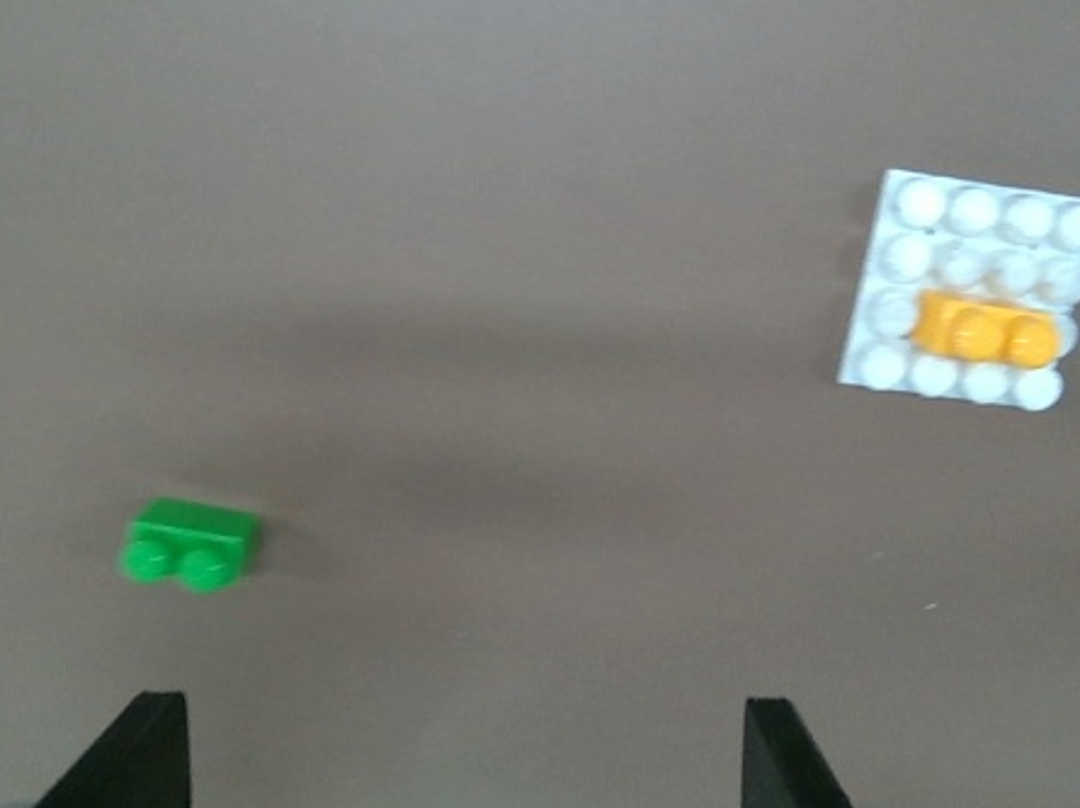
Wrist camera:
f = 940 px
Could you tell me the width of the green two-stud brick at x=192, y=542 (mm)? 72 mm
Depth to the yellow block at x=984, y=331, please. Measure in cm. 53 cm
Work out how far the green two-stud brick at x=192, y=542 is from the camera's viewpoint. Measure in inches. 21 in
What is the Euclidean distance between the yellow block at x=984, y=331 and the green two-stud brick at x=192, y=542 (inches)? 18 in
